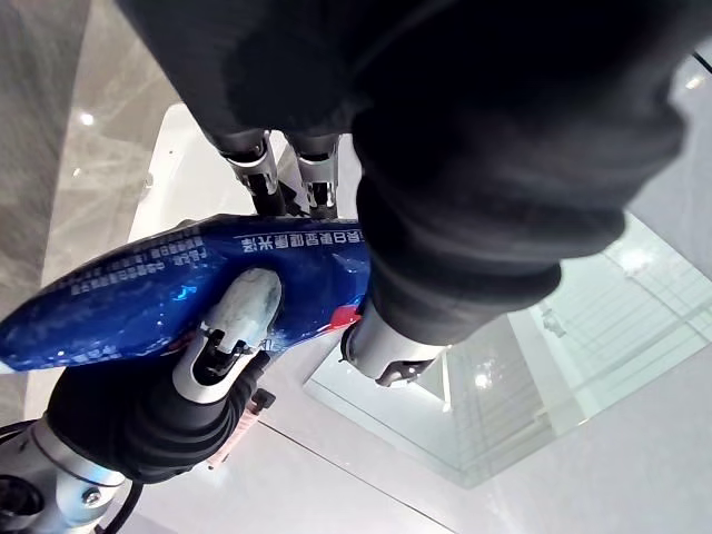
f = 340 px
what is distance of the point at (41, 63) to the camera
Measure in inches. Looks like 6.7 inches.
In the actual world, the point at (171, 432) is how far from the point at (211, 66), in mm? ~126 millimetres
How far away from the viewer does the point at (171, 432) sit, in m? It's about 0.129 metres away.
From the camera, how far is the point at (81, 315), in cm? Approximately 11.2 centimetres.
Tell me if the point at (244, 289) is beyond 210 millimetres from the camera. No.
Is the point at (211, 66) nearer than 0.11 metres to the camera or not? Yes.
